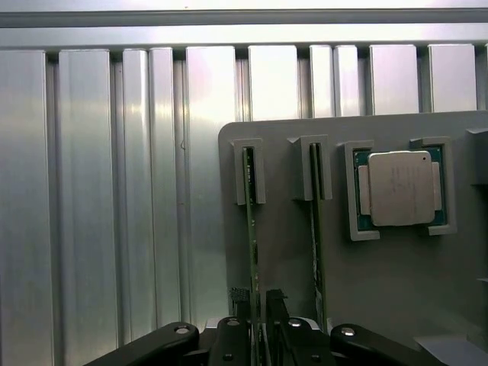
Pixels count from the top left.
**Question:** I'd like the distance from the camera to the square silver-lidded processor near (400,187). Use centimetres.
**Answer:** 17.2 centimetres

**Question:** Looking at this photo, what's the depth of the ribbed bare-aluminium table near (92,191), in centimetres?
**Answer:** 18.6 centimetres

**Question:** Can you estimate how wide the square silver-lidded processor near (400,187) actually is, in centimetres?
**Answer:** 3.7 centimetres

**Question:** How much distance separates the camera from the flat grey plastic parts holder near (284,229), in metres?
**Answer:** 0.183 metres

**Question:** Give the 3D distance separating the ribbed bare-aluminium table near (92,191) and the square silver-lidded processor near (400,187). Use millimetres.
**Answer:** 185 millimetres

